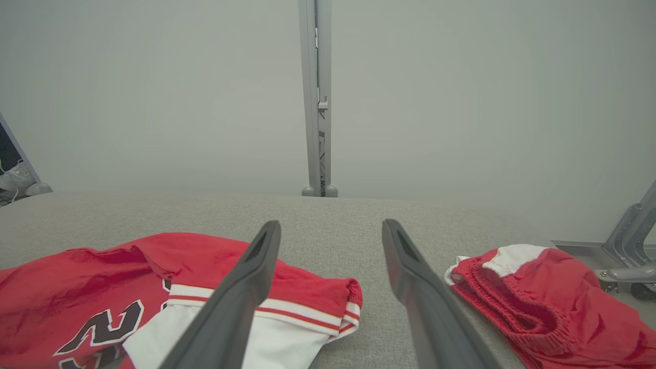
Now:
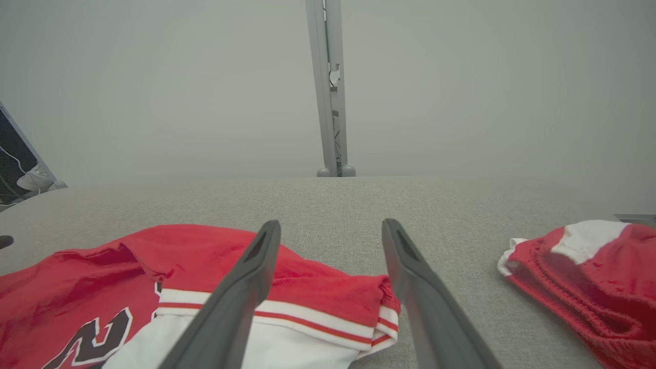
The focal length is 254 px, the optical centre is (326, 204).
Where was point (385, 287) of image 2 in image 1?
[351, 287]
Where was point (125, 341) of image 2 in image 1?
[138, 326]
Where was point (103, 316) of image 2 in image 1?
[115, 307]
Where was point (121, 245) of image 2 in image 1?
[133, 246]
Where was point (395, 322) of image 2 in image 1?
[358, 313]
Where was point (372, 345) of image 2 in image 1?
[339, 332]
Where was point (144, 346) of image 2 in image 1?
[158, 328]
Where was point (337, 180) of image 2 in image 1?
[320, 200]
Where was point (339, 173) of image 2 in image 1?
[323, 191]
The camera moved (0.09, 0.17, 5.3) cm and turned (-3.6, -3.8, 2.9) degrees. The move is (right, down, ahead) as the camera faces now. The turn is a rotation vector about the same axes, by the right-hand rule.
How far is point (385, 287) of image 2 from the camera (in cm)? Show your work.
In image 1: (351, 287)
Lens distortion: small
Without the rotation = (351, 287) rotated by (3.6, 3.8, -2.9) degrees = (371, 269)
Parallax in y = 269 - 287 = -18 px
Pixels from centre = 269 - 204 = 65 px
Depth = (focal length * move down - pixels from centre * move ahead) / parallax = (254 * 0.17 - 65 * 5.3) / (-18) = (43.18 - 344.5) / (-18) = -301.32 / (-18) = 16.7 cm
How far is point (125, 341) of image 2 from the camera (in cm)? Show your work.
In image 1: (138, 326)
Lens distortion: small
Without the rotation = (138, 326) rotated by (3.6, 3.8, -2.9) degrees = (173, 310)
Parallax in x = 173 - 125 = 48 px
Pixels from centre = 173 - 326 = -153 px
Depth = (focal length * move right - pixels from centre * move ahead) / parallax = (254 * 0.09 - (-153) * 5.3) / 48 = (22.86 - (-810.9)) / 48 = 833.76 / 48 = 17.4 cm
